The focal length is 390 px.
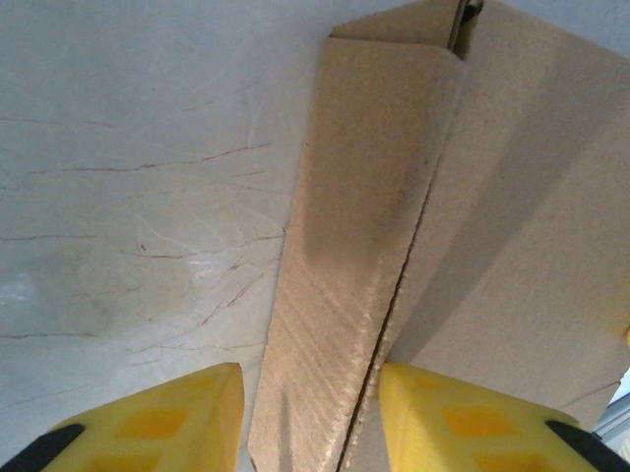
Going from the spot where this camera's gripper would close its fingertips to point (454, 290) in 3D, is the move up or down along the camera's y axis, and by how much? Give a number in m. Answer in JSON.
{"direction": "up", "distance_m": 0.023}

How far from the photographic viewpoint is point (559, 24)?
126 mm

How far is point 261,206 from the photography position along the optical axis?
10.2cm

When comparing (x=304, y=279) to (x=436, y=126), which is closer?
(x=436, y=126)

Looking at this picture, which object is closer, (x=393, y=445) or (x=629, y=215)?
(x=393, y=445)

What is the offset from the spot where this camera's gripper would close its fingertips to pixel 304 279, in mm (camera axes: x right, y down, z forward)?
(-2, -24, 8)

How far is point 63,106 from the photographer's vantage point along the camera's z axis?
72 millimetres

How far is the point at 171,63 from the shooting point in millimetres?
77

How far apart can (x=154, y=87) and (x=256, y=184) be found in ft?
0.11

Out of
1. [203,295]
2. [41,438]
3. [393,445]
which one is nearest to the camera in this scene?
[41,438]

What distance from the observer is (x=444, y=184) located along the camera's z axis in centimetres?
7.2

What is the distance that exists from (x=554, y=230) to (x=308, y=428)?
8.4 cm

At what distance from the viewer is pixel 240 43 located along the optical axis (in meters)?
0.08

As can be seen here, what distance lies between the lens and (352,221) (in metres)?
0.08

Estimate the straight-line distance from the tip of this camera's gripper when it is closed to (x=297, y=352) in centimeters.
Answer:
1.5

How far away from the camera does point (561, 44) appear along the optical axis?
2.83 inches

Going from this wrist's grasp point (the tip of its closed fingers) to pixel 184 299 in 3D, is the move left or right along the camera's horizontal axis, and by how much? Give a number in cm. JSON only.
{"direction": "left", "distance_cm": 3.4}

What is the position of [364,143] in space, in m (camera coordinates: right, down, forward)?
(0.011, -0.019, 0.077)

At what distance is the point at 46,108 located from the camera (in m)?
0.07

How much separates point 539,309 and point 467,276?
45 mm

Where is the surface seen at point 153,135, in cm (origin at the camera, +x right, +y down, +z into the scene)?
(-3.3, -2.2, 8.1)

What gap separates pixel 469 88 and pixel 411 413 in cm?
5.8

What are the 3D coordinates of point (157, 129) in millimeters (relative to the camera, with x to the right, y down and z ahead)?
(-32, -23, 81)

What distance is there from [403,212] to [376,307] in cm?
2.1

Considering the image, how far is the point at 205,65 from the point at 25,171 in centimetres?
4.1

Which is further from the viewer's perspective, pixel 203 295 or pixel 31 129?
pixel 203 295

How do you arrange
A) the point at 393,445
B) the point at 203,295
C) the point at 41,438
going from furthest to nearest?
the point at 203,295 → the point at 393,445 → the point at 41,438
